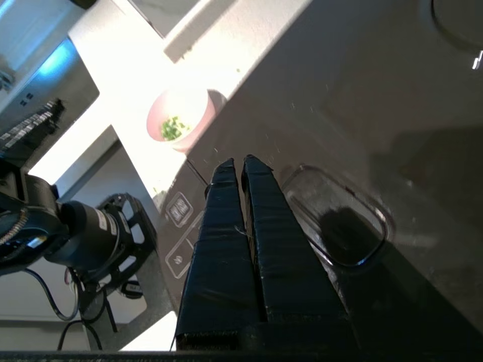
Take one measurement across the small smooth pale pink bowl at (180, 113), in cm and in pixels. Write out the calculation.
Actual size ≈ 10.9 cm
Edge pixels: (162, 142), (197, 89)
Size in pixels = √((197 − 162)² + (142 − 89)²) = 64 px
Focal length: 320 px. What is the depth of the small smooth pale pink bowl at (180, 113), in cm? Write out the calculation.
Depth = focal length × actual size ÷ size in pixels = 320 × 10.9 ÷ 64 = 54.5 cm
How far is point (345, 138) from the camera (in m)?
0.166
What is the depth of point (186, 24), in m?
0.590
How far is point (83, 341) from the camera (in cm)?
47.2
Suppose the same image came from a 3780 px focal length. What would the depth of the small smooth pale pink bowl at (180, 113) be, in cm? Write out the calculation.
Depth = focal length × actual size ÷ size in pixels = 3780 × 10.9 ÷ 64 = 643.8 cm
